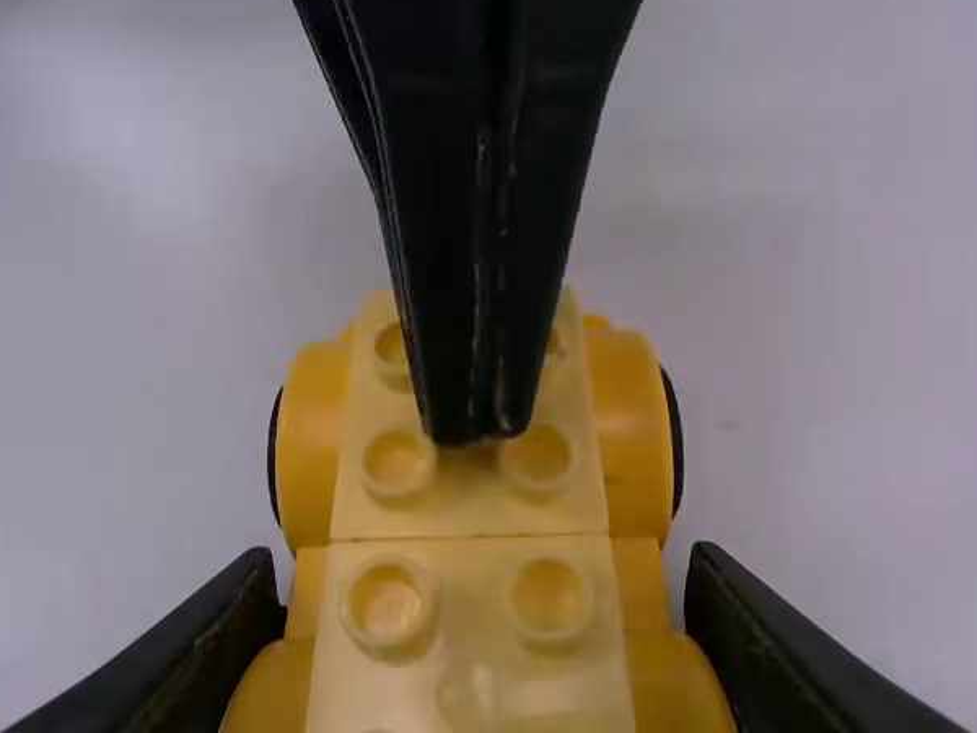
(1) how far the block at pixel <487, 634> from gripper fingers
In cm, please. Leave out the unit.
Solution: 3
